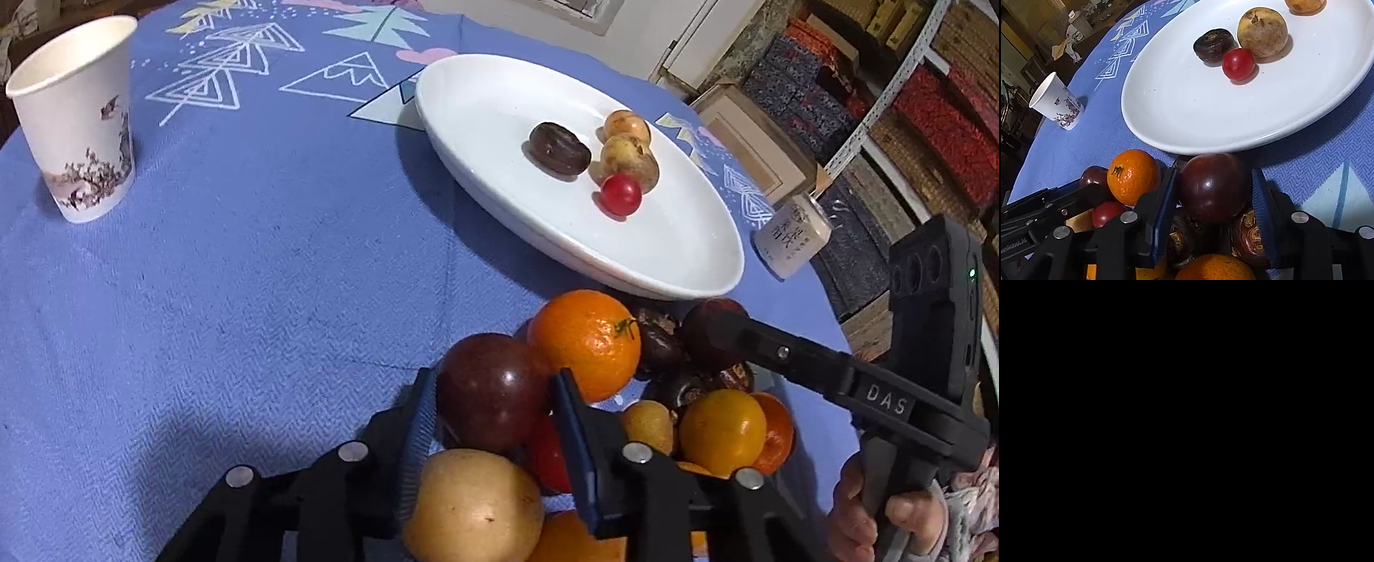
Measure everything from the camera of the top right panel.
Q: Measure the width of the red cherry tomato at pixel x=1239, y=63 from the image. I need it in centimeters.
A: 2.8
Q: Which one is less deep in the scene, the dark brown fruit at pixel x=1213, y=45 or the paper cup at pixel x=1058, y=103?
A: dark brown fruit
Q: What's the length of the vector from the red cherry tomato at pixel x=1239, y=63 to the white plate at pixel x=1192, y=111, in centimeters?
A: 5.8
